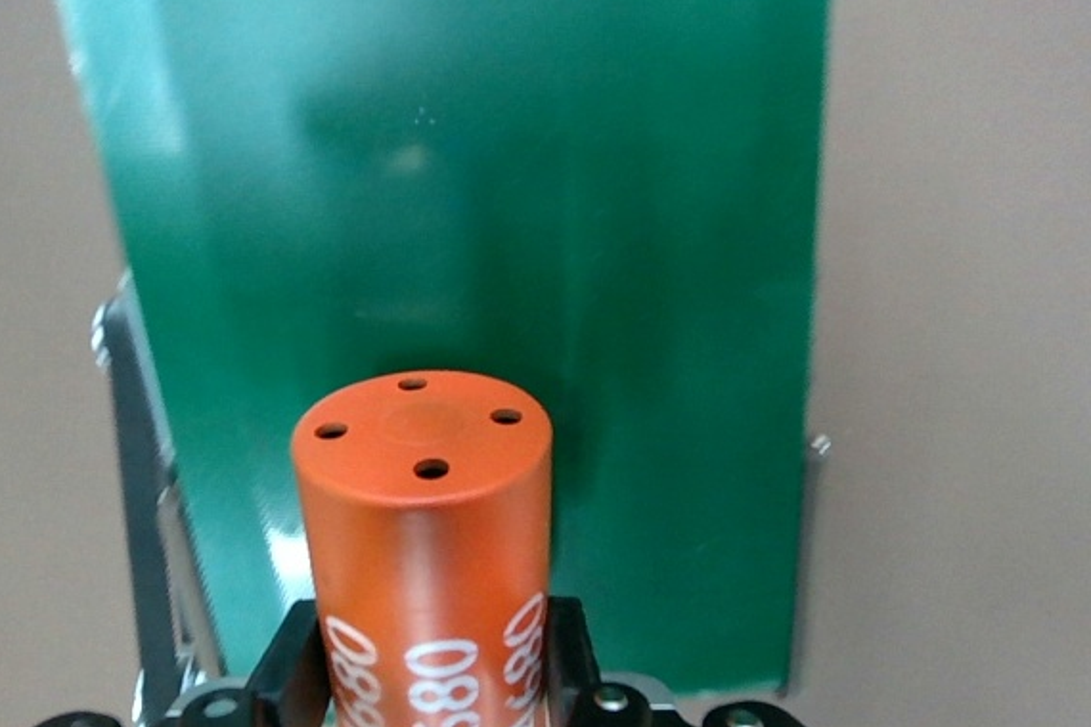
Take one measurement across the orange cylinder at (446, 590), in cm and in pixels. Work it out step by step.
True size: about 4.0 cm
Edges: (316, 590), (546, 590)
Apparent size = 546 - 316 = 230 px
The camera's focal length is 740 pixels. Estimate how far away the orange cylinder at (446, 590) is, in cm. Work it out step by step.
Distance from the camera = focal length * true size / apparent size = 740 * 4.0 / 230 = 12.9 cm
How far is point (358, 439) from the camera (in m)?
0.13
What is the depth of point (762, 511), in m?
0.18
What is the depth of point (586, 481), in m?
0.18
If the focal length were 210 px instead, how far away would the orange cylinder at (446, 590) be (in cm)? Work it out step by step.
Distance from the camera = focal length * true size / apparent size = 210 * 4.0 / 230 = 3.7 cm
